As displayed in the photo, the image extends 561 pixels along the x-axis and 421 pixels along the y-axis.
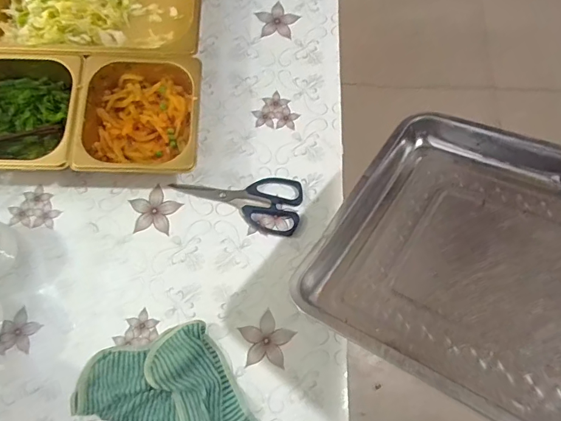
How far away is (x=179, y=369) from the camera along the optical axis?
1.746 feet

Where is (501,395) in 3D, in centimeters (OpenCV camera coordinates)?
(20.3, 17.0, 41.6)

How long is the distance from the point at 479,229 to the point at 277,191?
261mm

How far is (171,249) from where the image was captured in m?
0.60

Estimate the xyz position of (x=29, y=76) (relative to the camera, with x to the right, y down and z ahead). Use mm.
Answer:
(-368, -196, 646)

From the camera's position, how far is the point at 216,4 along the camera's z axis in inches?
29.53

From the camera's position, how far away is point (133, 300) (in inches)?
22.70

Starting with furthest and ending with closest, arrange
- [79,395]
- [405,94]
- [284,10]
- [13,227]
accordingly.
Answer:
[405,94], [284,10], [13,227], [79,395]

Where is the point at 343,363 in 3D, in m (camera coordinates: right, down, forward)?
(0.079, 0.193, 0.562)

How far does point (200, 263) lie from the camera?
1.965 ft

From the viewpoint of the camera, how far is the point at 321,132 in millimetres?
678

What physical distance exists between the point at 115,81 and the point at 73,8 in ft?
0.47

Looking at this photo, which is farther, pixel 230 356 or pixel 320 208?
pixel 320 208

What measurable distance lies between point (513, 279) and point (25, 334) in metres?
0.58

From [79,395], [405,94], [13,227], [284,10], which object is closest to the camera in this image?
[79,395]

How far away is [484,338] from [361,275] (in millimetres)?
134

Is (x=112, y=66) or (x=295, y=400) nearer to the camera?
(x=295, y=400)

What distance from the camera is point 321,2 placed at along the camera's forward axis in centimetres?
76.7

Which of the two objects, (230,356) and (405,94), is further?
(405,94)

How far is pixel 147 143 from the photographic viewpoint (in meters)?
0.65

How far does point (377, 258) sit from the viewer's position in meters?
0.52

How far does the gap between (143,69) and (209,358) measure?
42.2 centimetres

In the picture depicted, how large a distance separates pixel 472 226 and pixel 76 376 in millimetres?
516
